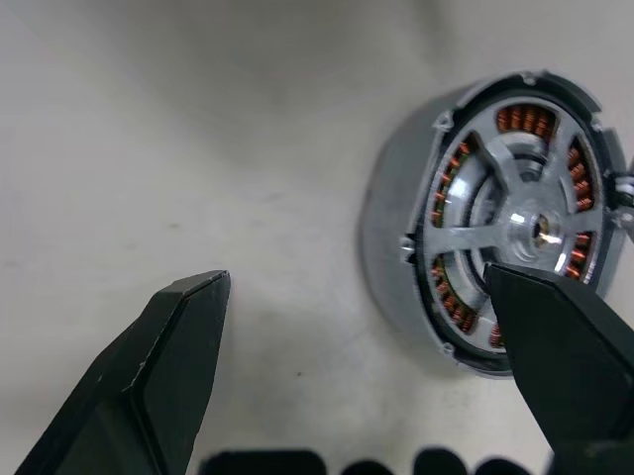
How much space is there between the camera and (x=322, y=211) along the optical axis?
113 mm

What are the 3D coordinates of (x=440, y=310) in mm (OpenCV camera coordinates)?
(35, 19, 107)

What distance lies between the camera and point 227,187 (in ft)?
0.331

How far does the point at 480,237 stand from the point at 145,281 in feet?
0.299

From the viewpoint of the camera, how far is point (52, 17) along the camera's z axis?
0.081 metres

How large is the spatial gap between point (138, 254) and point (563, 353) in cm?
9.3

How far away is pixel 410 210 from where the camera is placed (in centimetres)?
10.2

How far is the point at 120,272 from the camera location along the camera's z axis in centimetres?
9.3

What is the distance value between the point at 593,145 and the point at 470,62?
48 millimetres

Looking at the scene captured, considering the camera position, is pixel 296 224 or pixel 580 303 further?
pixel 296 224

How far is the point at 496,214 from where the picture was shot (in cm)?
11.2

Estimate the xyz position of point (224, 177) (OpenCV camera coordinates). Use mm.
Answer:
(-23, -16, 100)

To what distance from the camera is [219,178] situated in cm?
10.0

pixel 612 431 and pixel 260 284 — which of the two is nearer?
pixel 612 431

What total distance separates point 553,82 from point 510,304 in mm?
72

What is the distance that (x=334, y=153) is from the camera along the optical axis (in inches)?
4.42

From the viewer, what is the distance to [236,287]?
105mm

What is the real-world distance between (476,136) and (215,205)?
0.073 meters

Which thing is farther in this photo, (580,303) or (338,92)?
(338,92)

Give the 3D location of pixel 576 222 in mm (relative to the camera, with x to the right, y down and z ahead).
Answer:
(85, -6, 124)

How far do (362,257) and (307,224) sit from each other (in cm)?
2.2
